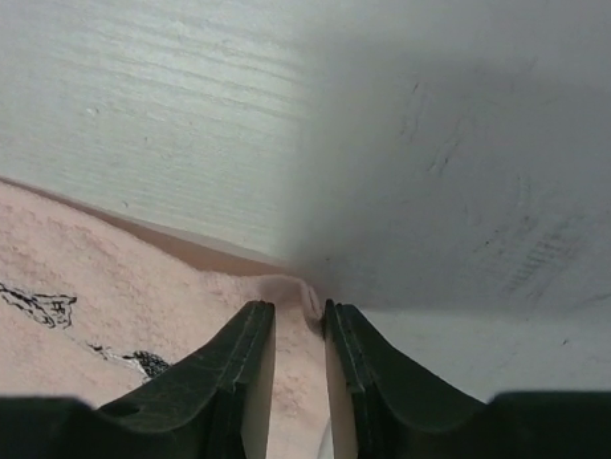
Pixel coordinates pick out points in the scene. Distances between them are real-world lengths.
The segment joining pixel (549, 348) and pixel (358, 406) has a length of 10 centimetres.
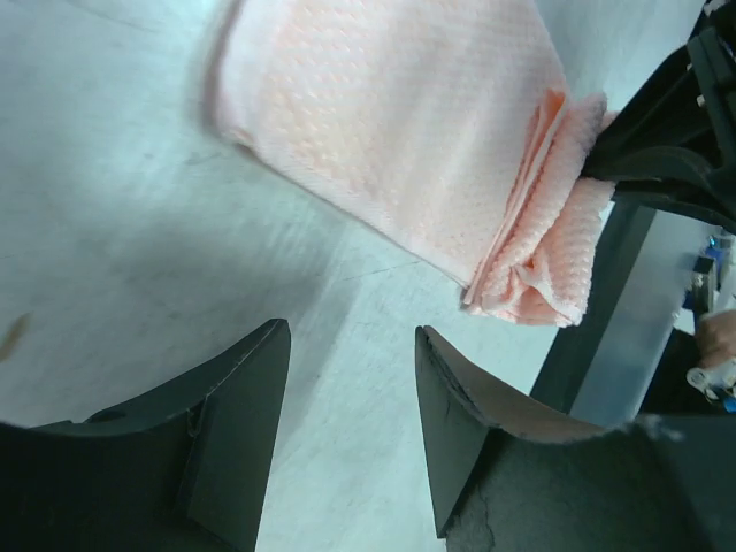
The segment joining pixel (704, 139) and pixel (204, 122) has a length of 19 centimetres.
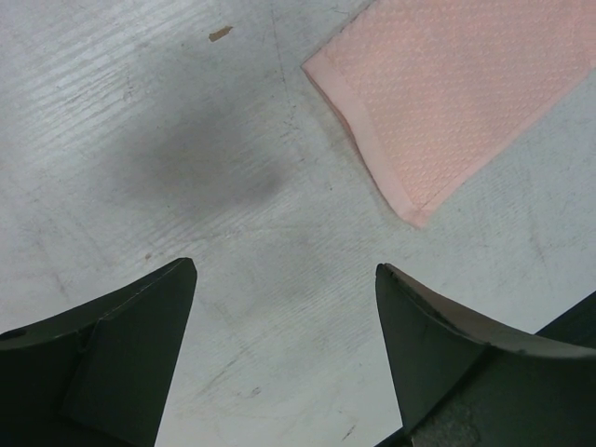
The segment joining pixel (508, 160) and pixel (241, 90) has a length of 19 centimetres.
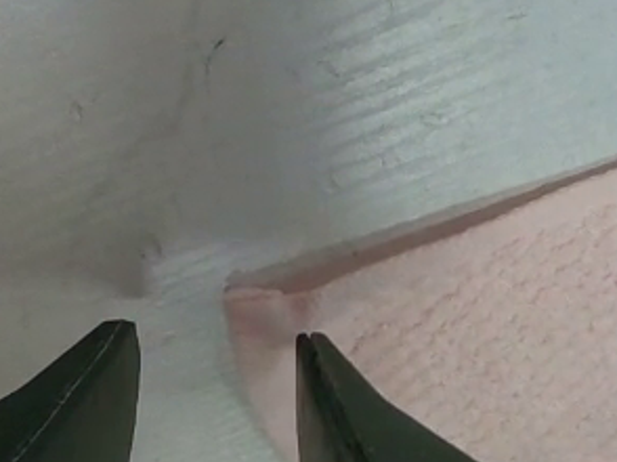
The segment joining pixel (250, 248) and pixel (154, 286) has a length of 2 centimetres.
